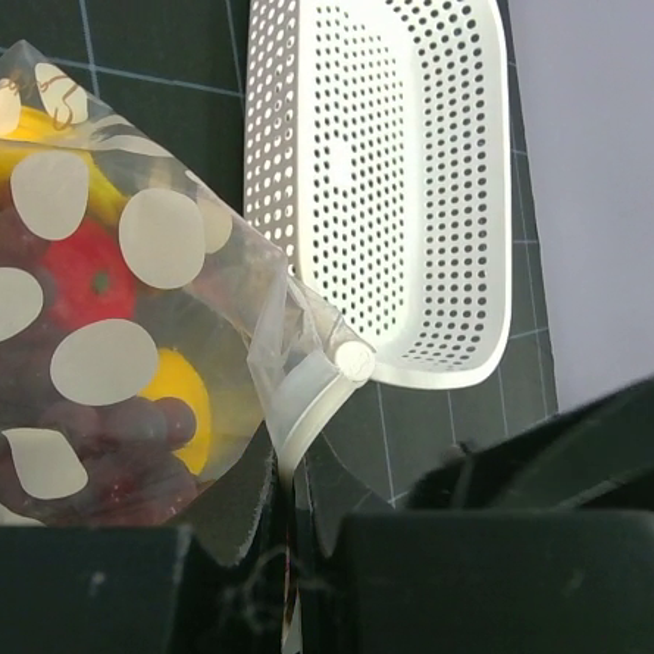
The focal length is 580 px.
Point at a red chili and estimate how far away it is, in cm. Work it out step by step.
Position in the image: (93, 279)
Edges: (79, 228), (96, 319)
Size in the image = sqrt((96 - 79)^2 + (319 - 228)^2) = 93 px
Physical size: about 2.9 cm
Depth = focal length * physical size / size in the image = 580 * 2.9 / 93 = 18.1 cm
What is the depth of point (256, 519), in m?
0.081
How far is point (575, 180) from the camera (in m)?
0.721
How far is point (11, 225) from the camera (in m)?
0.177
